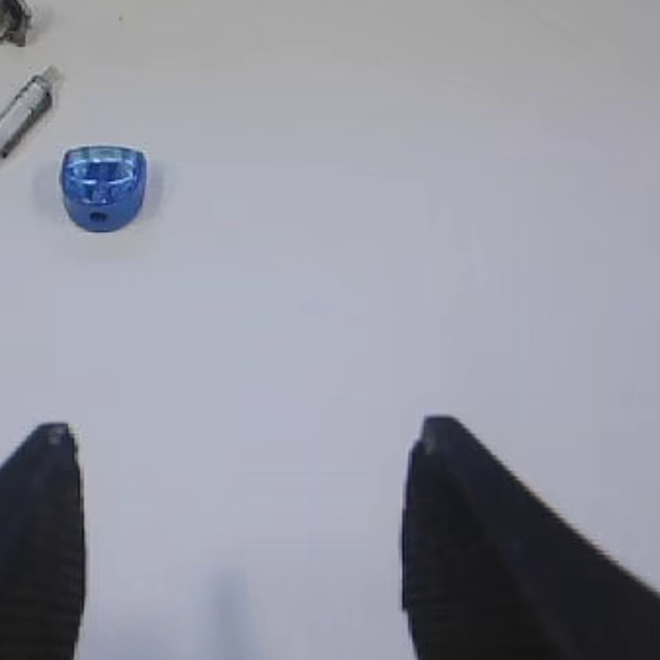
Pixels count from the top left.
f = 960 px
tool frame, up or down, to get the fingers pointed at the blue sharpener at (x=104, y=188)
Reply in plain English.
To aim directly at the blue sharpener at (x=104, y=188), the end effector must shift, in its own frame, down.
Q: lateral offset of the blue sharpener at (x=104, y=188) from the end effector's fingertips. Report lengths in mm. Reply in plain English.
The left-right offset of the blue sharpener at (x=104, y=188) with respect to the end effector is 53 mm left.
